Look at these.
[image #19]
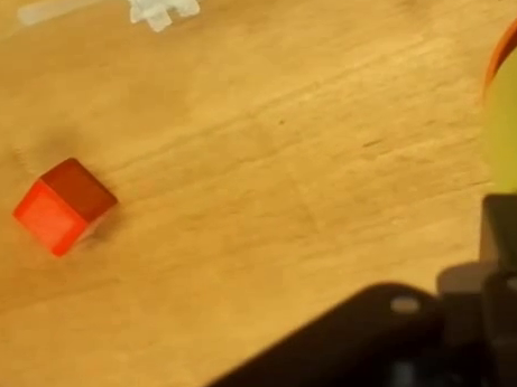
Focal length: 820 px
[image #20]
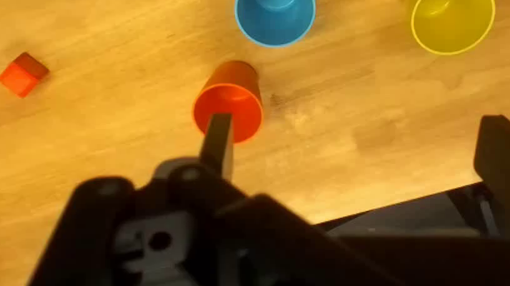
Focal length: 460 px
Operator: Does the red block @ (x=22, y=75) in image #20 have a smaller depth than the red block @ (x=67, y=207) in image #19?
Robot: No.
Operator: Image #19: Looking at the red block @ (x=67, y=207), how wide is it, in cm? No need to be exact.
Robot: 5
